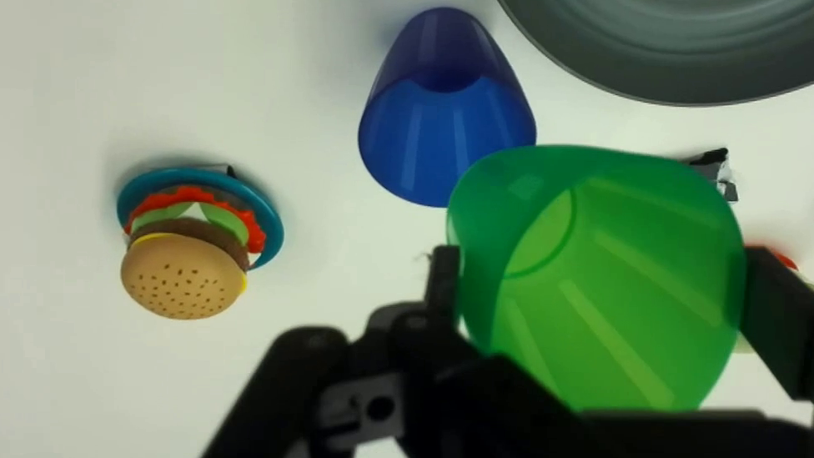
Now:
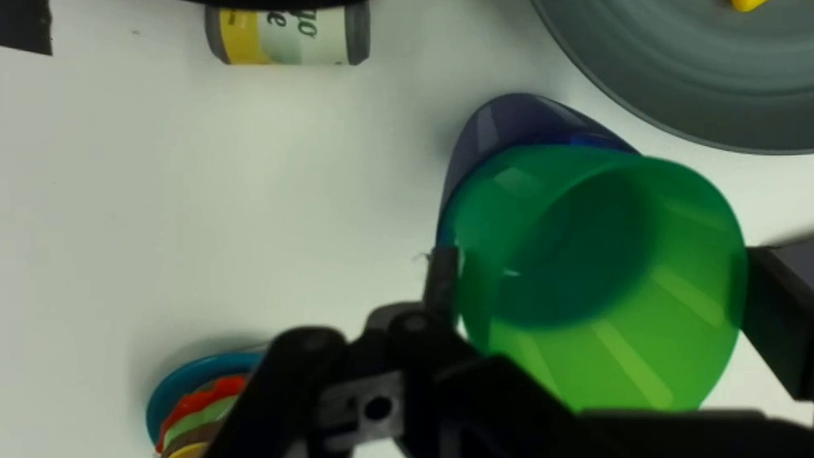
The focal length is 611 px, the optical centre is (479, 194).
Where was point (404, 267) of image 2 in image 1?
[343, 128]
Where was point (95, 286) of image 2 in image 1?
[80, 97]
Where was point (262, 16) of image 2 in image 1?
out of view
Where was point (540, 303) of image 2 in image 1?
[437, 184]
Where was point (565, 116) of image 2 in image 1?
[482, 40]
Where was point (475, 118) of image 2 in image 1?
[418, 28]
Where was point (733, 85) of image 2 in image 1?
[629, 38]
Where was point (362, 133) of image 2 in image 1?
[321, 15]
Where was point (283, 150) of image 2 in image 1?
[252, 17]
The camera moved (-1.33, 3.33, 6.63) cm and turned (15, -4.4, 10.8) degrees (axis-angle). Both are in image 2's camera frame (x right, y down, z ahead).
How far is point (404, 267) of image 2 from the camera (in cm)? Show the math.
Same point in image 1: (343, 128)
Lens distortion: small
Without the rotation = (343, 128) rotated by (-15, 4.4, -10.8) degrees = (395, 310)
Shift in y = 310 − 267 = 43 px
Pixels from centre = 310 − 194 = 116 px
Depth = (focal length × move down − pixels from centre × move ahead) / shift = (611 × 3.33 − 116 × 6.63) / 43 = (2034.63 − 769.08) / 43 = 1265.55 / 43 = 29.4 cm
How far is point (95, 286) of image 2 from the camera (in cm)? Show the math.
Same point in image 1: (80, 97)
Lens distortion: small
Without the rotation = (80, 97) rotated by (-15, 4.4, -10.8) degrees = (145, 327)
Shift in x = 145 − 95 = 50 px
Pixels from centre = 145 − 479 = -334 px
Depth = (focal length × move right − pixels from centre × move ahead) / shift = (611 × (-1.33) − (-334) × 6.63) / 50 = (-812.63 − (-2214.42)) / 50 = 1401.79 / 50 = 28.0 cm
